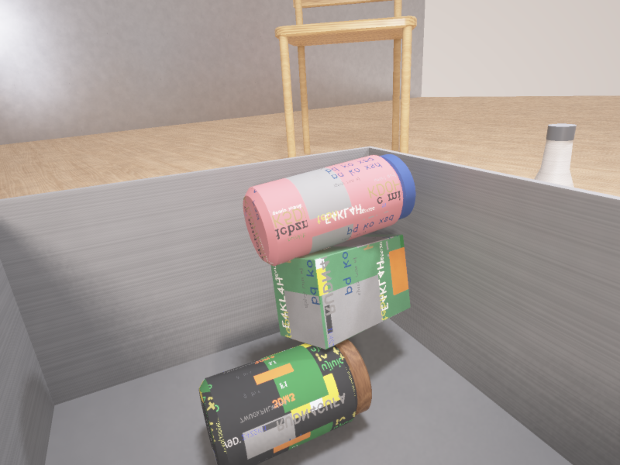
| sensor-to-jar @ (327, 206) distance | 0.339 meters |
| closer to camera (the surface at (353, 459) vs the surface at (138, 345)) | The surface at (353, 459) |
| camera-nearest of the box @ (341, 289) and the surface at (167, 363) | The box @ (341, 289) |
